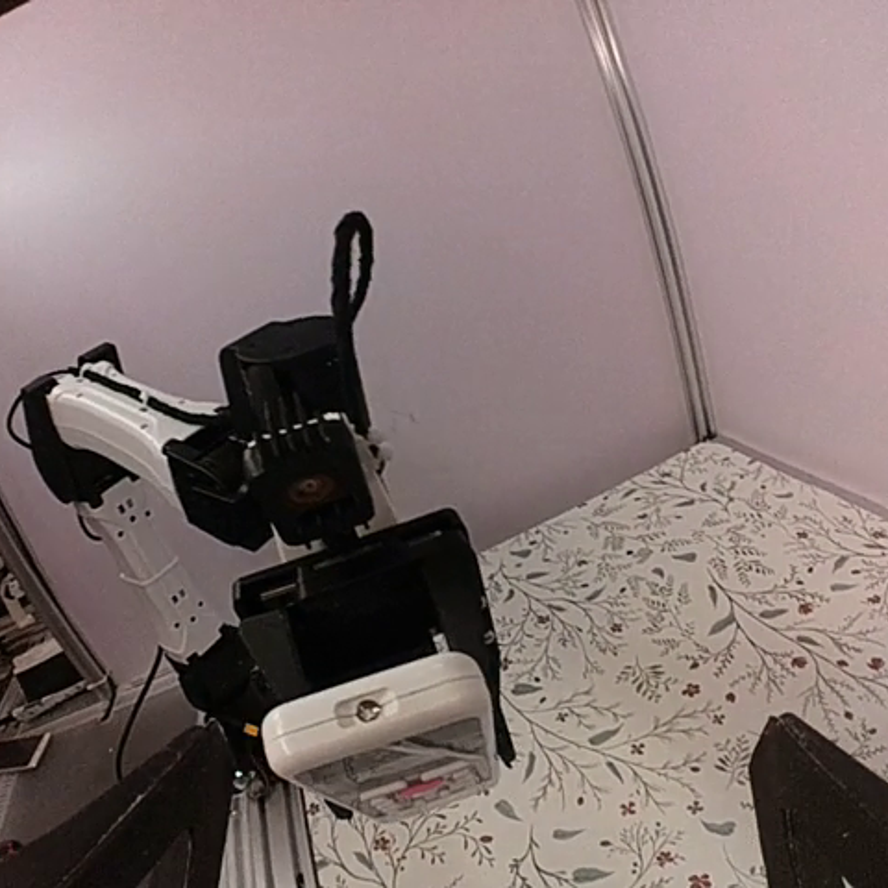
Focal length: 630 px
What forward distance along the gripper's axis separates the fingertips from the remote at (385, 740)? The axial distance from the jaws to the remote at (385, 740) is 2.6 centimetres.
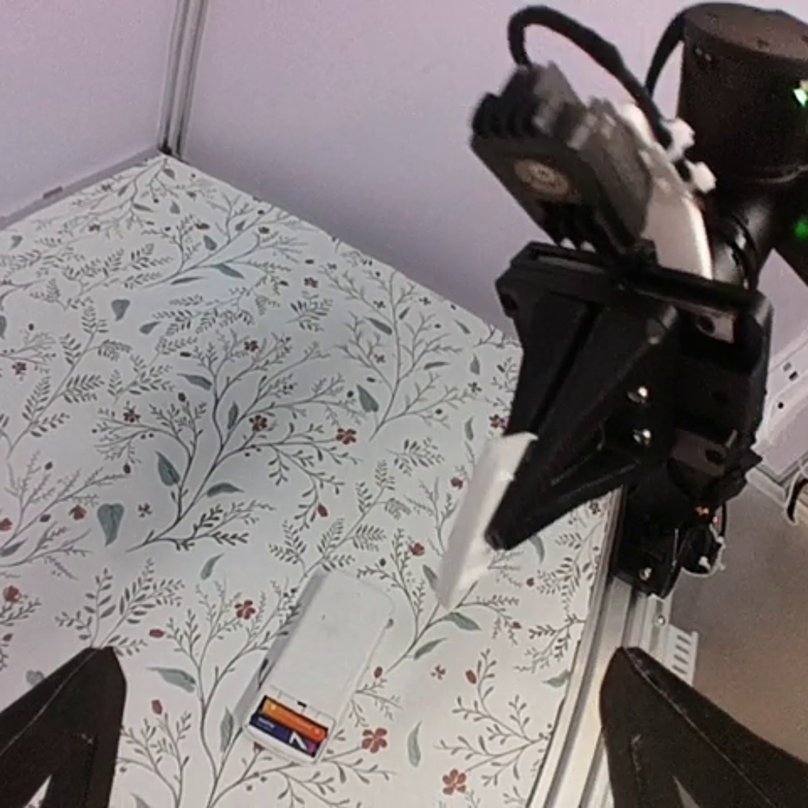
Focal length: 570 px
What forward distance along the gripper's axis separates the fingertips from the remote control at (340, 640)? The axial distance from the jaws to the remote control at (340, 640) is 18.8 centimetres.
